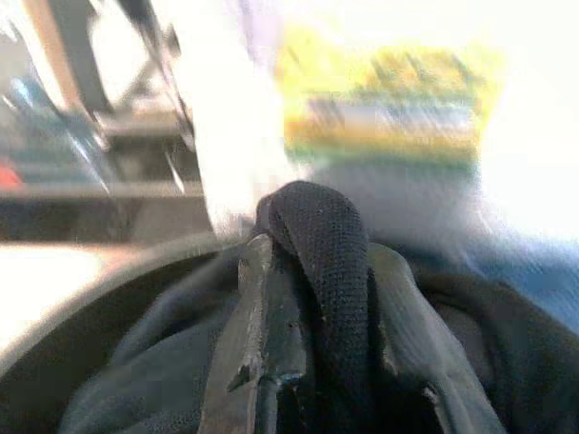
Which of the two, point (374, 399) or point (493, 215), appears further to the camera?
point (493, 215)

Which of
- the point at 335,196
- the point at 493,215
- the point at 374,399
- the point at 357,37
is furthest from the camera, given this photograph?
the point at 493,215

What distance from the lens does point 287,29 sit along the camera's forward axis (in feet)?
0.493

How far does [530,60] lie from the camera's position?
0.142m

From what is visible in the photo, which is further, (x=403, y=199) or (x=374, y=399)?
(x=403, y=199)

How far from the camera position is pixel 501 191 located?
0.196 meters

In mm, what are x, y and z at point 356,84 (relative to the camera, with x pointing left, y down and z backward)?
(-28, -55, -160)

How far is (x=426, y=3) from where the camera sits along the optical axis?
0.132m

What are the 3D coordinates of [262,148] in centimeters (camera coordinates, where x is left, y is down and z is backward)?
(1.5, -3.6, -20.7)

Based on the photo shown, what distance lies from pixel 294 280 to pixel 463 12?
119mm

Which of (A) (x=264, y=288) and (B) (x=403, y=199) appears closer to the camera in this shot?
(A) (x=264, y=288)

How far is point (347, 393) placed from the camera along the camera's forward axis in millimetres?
61

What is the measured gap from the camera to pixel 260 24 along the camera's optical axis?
0.152m

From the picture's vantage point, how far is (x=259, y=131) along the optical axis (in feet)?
0.648

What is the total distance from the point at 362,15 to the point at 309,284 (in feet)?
0.369

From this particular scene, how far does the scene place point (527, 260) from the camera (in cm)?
23.0

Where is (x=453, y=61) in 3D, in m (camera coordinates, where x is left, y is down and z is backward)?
(-0.062, -0.059, -0.145)

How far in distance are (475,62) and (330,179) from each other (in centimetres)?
9.1

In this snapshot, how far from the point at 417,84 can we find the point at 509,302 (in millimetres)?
91

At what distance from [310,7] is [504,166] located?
0.114 m

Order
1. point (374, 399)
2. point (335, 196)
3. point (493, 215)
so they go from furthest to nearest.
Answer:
point (493, 215), point (335, 196), point (374, 399)

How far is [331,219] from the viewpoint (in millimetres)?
74

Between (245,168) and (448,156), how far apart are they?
4.27 inches
